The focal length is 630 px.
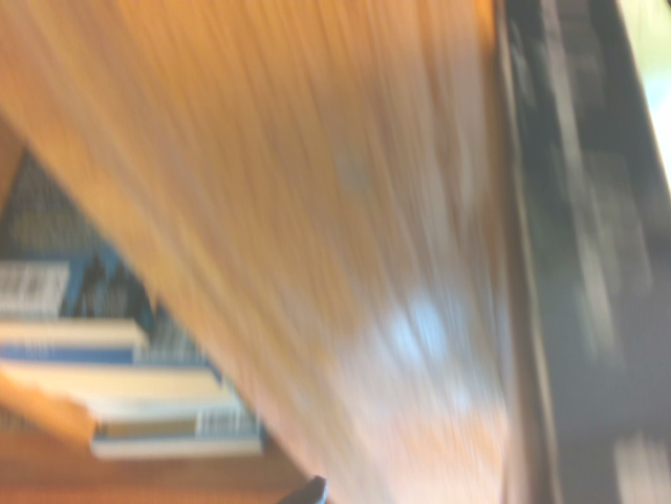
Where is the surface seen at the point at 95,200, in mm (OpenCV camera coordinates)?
(-57, -11, 152)

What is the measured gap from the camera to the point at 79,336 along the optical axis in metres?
0.390

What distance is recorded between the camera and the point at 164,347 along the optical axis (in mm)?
409

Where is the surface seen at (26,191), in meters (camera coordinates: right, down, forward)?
(-0.209, -0.037, 0.432)

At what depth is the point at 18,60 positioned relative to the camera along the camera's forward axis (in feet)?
0.385

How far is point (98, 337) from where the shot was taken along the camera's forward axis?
39.0 centimetres

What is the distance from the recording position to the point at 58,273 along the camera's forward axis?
401mm

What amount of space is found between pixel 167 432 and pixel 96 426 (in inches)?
2.32

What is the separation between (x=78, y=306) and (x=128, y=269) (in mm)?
36

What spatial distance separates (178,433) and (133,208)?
1.222 feet

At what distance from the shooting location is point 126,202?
0.489 ft

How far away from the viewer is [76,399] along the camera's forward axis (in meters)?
0.459

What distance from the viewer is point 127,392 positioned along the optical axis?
1.444 ft

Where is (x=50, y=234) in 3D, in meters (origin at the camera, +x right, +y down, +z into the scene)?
(-0.185, -0.007, 0.416)

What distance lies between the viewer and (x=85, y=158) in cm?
13.8

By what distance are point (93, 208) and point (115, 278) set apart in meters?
0.255

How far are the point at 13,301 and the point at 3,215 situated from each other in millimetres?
66
